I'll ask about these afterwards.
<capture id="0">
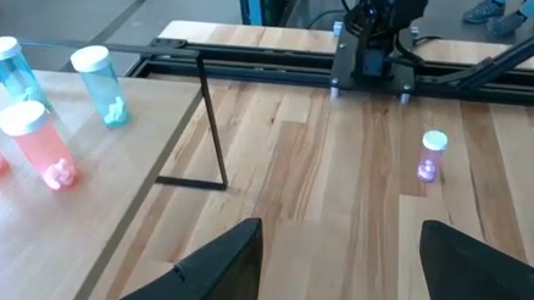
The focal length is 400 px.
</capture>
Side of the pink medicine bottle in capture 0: right.
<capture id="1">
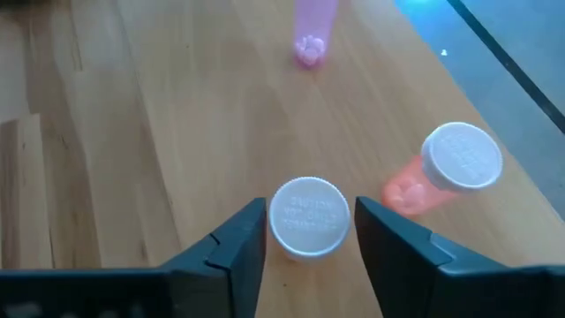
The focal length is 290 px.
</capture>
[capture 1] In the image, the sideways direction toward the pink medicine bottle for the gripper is right.
